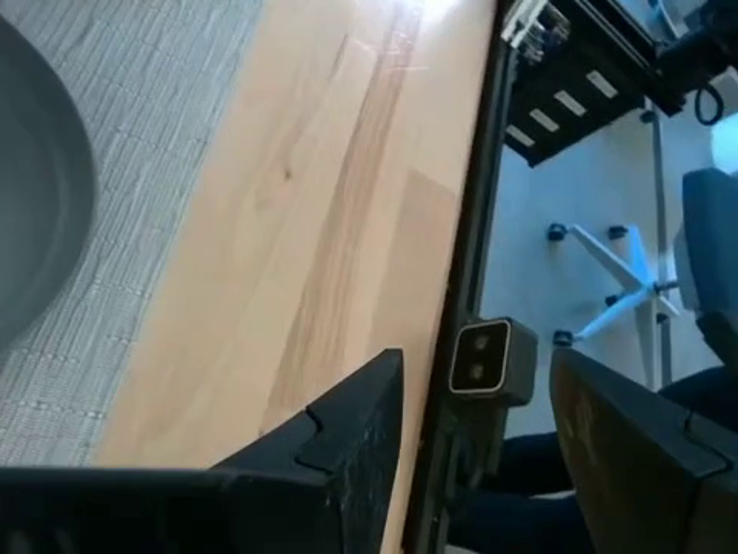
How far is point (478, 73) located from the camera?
44.6 centimetres

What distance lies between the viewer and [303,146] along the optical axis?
321 mm

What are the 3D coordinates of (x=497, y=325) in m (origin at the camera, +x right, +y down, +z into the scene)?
(0.078, 0.029, 0.294)

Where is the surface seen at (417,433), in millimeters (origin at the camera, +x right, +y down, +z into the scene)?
(31, 98, 309)

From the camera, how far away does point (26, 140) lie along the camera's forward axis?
0.775ft

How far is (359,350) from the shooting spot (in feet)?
0.992

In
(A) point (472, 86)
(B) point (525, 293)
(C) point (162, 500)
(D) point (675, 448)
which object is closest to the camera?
(C) point (162, 500)

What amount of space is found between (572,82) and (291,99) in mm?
408

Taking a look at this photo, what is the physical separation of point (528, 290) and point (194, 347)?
4.747 feet

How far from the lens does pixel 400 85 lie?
38.4cm

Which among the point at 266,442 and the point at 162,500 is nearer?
the point at 162,500

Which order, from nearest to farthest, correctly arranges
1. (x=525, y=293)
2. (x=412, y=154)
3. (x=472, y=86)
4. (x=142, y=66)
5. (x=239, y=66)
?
1. (x=142, y=66)
2. (x=239, y=66)
3. (x=412, y=154)
4. (x=472, y=86)
5. (x=525, y=293)

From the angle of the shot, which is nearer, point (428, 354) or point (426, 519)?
point (426, 519)

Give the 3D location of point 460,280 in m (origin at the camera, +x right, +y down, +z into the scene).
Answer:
(0.066, 0.003, 0.352)

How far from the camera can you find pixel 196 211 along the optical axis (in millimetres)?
273

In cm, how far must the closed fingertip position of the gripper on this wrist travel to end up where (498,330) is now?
19.3

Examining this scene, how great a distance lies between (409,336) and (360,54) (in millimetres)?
211

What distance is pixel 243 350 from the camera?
26.6cm

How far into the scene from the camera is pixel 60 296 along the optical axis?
0.703 ft

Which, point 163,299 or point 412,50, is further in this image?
point 412,50

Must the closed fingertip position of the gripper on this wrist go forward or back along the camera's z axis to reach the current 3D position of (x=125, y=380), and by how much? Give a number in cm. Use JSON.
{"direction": "forward", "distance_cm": 12.6}

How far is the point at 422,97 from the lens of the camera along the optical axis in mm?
395

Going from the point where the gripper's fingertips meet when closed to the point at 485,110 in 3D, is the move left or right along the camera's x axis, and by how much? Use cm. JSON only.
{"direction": "right", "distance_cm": 8.2}

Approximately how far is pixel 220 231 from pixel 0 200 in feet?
0.303

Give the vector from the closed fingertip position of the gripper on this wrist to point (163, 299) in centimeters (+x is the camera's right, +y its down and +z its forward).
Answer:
(-12.0, -0.9, 14.4)

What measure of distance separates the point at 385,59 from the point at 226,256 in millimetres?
210

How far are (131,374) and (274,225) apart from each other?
0.109 metres
